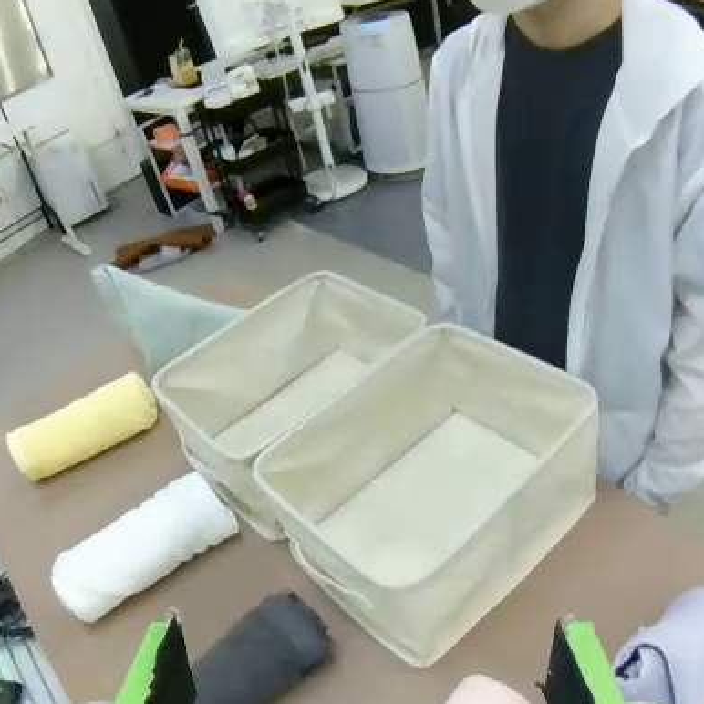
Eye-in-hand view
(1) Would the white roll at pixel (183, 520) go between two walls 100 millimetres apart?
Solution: yes
